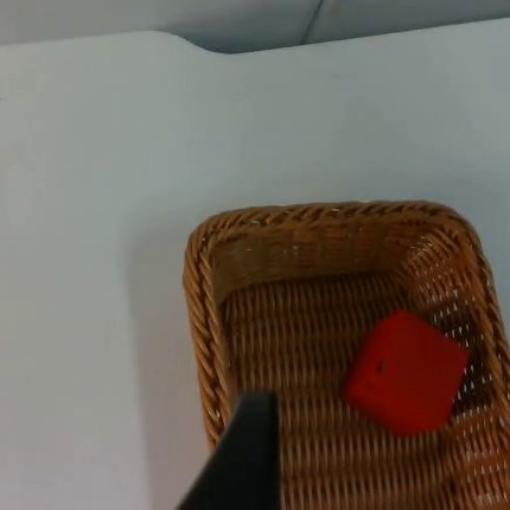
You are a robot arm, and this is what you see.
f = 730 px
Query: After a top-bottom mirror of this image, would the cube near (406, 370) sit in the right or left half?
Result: Right
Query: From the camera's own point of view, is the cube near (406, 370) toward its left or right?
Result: Right
